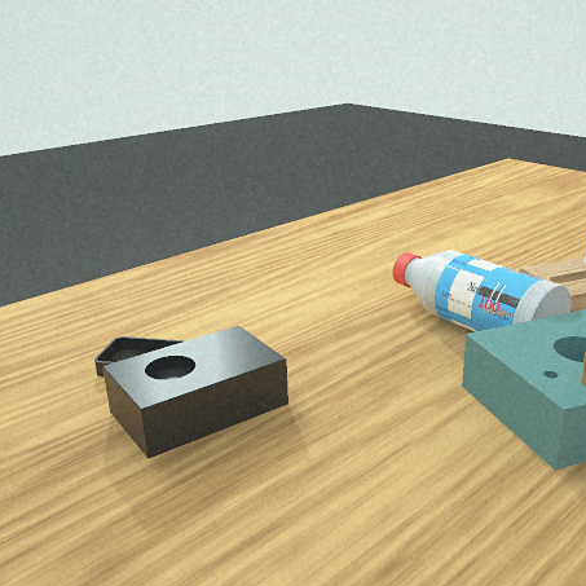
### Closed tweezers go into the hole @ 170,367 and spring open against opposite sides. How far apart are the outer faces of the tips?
3 cm

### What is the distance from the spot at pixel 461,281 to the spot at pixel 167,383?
25 cm

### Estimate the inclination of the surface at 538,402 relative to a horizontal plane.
90 deg

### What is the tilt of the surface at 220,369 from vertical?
90 deg

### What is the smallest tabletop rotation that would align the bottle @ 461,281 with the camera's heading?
38 deg

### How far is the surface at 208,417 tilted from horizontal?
90 deg

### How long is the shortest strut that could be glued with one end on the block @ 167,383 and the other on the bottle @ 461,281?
16 cm

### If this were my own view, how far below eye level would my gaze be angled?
23 deg

